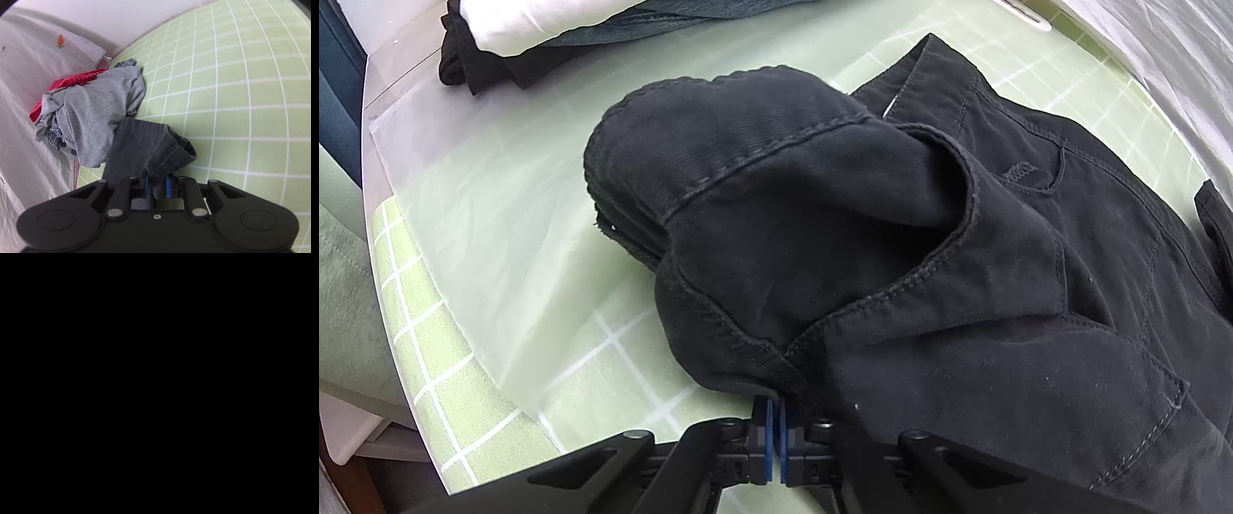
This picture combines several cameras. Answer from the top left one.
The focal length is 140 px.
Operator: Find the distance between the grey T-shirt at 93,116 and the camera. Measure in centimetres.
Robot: 25.9 centimetres.
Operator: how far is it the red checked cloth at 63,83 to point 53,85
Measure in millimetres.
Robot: 144 millimetres.
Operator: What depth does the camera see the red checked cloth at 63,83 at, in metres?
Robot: 0.311 metres.
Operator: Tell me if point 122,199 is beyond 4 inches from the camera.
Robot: No.
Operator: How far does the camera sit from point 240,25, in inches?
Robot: 6.8 inches.
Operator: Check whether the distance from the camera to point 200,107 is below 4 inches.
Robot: No.
